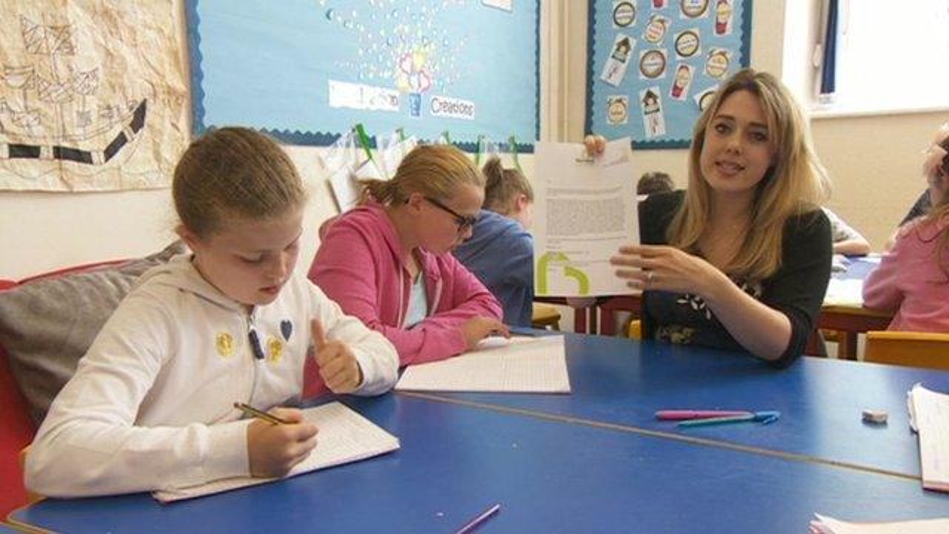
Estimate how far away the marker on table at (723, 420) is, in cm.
119.7
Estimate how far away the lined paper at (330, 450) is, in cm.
106.5
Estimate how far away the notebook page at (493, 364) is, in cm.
149.6
